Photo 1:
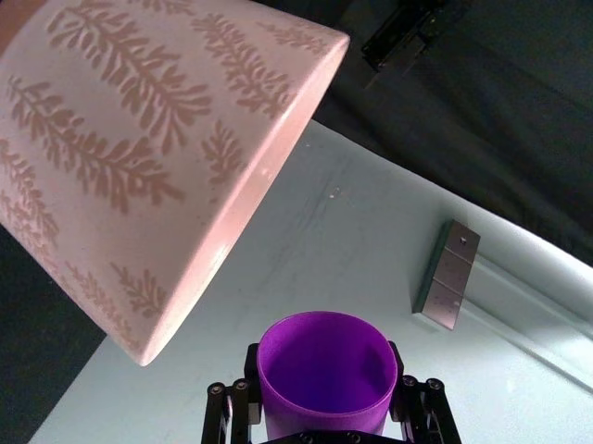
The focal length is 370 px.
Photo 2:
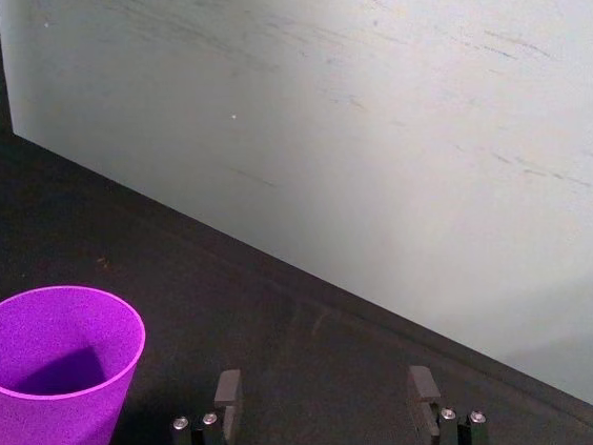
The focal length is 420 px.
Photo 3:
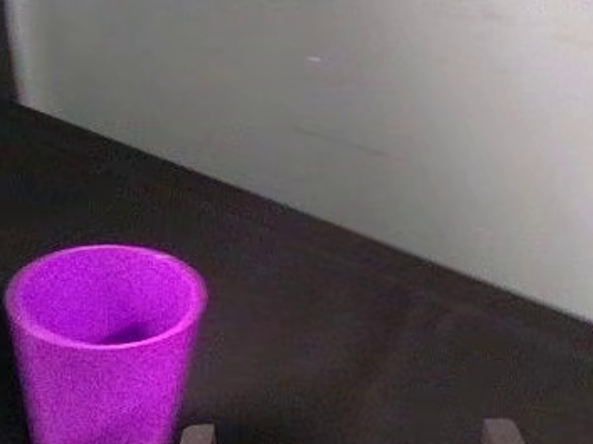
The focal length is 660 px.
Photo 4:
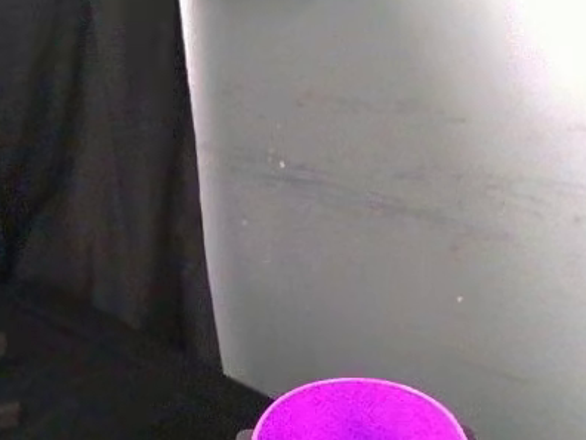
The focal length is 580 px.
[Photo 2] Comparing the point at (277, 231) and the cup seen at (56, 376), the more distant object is the point at (277, 231).
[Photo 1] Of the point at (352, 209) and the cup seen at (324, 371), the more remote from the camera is the point at (352, 209).
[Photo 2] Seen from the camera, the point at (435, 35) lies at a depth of 583 mm.
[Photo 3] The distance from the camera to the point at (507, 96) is 694 mm.
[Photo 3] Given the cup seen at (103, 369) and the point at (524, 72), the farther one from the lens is the point at (524, 72).
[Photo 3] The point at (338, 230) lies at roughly 479 mm from the camera.
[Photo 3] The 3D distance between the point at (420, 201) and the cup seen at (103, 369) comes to 615 mm.
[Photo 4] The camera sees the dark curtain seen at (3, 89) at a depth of 860 mm.
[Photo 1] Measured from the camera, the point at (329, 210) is 865 mm away.
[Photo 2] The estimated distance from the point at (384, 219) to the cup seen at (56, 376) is 568 mm.
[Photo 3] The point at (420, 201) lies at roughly 786 mm from the camera.
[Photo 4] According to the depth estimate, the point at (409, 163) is 786 mm from the camera.
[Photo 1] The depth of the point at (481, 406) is 815 mm.
